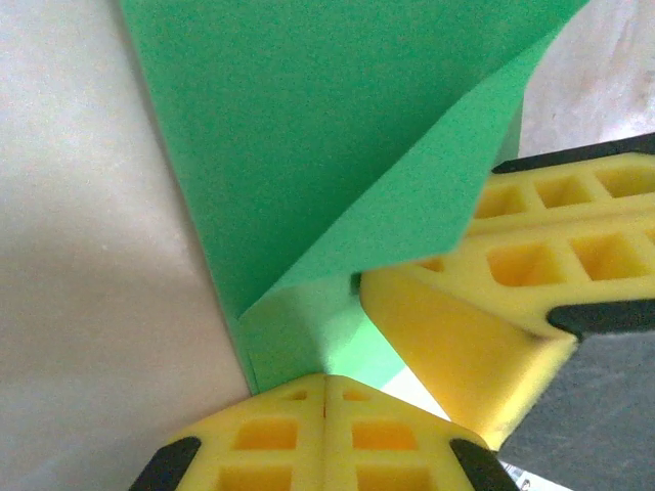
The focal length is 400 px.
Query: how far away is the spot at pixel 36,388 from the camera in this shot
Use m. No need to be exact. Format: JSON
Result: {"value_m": 0.05}
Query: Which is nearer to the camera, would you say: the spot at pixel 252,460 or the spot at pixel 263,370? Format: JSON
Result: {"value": "spot at pixel 252,460"}
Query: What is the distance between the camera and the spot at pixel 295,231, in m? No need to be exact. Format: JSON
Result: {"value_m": 0.07}
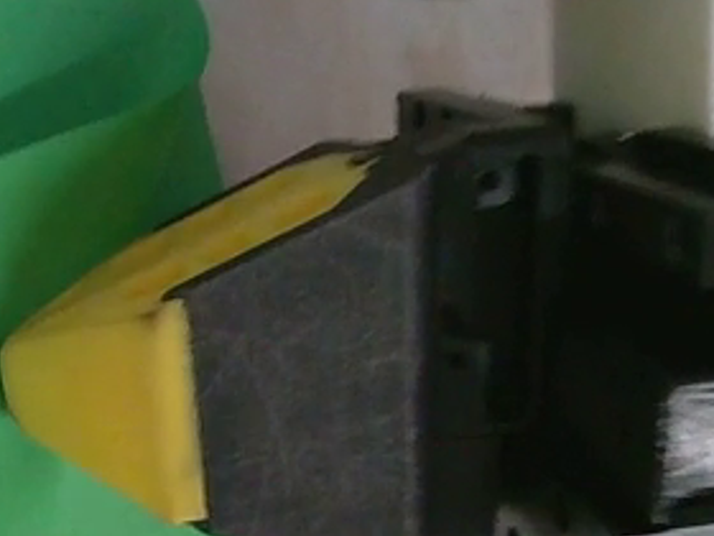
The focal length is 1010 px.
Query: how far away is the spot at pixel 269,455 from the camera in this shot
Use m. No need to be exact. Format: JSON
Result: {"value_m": 0.14}
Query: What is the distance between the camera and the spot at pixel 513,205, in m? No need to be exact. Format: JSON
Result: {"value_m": 0.14}
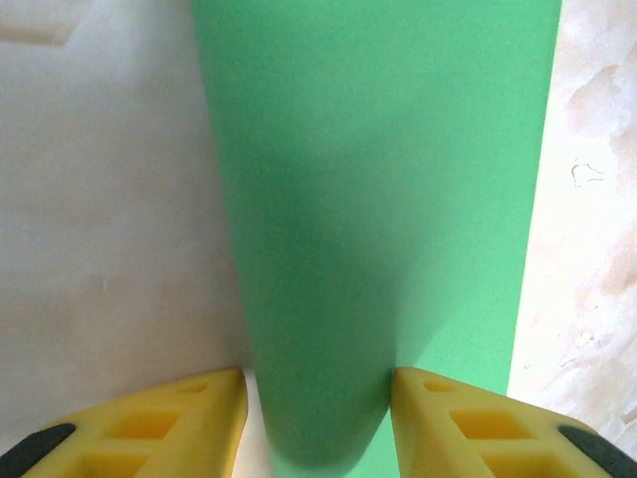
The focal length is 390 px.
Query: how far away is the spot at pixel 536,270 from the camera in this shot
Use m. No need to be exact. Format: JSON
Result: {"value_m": 0.13}
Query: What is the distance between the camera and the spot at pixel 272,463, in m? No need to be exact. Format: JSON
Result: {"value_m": 0.11}
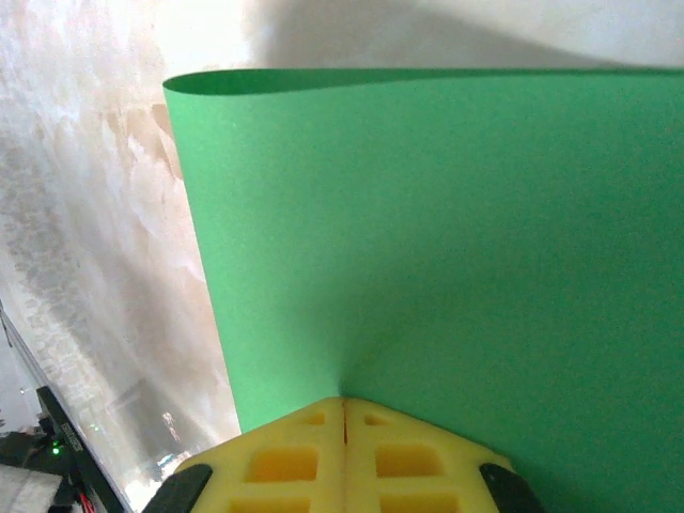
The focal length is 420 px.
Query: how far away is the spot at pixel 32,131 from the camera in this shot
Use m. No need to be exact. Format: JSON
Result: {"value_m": 0.21}
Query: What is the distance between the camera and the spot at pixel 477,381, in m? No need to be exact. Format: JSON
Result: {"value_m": 0.07}
